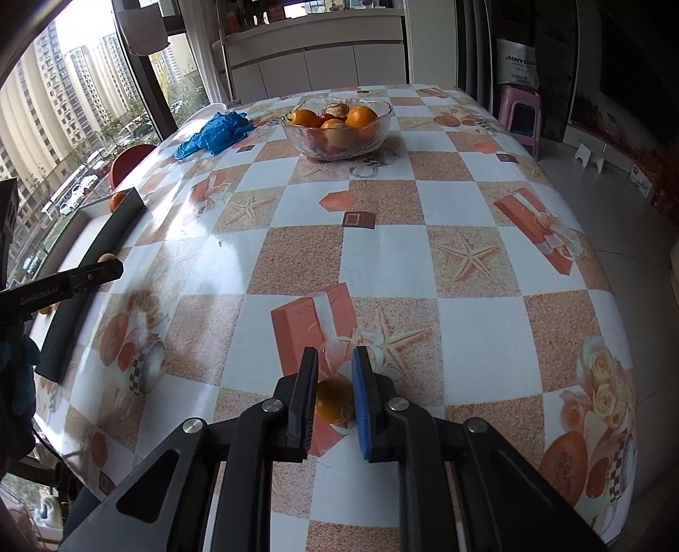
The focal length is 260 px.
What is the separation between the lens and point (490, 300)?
14.3cm

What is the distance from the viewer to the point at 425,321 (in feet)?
0.474

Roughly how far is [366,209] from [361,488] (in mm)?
193

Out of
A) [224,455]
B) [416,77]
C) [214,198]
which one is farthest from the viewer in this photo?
[416,77]

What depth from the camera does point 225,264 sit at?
7.64 inches

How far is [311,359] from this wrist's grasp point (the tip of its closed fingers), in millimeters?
24

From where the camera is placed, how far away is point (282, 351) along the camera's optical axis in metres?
0.147

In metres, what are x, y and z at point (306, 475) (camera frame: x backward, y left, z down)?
(-0.106, 0.013, 0.092)

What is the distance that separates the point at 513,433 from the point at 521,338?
0.188 feet

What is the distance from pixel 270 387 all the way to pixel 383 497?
0.085 meters

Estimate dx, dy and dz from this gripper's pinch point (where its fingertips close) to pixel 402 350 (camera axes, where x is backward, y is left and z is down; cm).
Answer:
(-0.8, -3.7, -0.3)

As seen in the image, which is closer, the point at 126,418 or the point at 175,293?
the point at 126,418

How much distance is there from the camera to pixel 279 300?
16.7 centimetres

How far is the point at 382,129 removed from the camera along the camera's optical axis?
0.229 metres

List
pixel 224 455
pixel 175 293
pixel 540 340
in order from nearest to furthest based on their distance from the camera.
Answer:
1. pixel 224 455
2. pixel 540 340
3. pixel 175 293

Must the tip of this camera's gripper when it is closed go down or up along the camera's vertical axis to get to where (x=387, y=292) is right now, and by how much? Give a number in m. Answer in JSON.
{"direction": "up", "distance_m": 0.035}

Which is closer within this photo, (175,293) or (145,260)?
(175,293)

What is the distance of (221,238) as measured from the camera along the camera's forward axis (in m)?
0.214

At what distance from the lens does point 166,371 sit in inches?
5.82

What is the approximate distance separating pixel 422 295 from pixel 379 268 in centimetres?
3.4

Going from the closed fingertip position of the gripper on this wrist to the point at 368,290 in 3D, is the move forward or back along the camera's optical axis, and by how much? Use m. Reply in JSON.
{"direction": "forward", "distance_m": 0.033}

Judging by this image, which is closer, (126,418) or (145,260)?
(126,418)

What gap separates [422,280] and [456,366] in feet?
0.194

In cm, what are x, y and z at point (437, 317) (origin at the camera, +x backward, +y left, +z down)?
(-14.4, -6.1, 1.6)

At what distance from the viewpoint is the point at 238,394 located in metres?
0.135

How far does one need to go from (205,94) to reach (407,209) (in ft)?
6.116

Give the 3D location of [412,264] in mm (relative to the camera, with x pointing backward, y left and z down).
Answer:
(-169, -53, -17)
